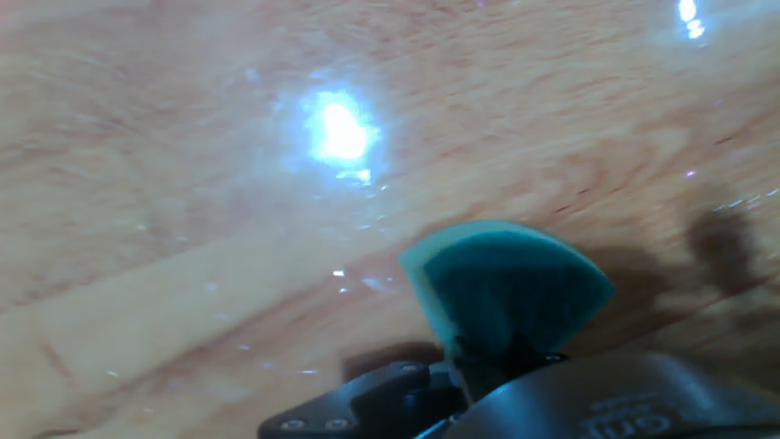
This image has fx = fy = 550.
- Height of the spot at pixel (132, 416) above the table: 0 mm
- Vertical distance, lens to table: 227 mm
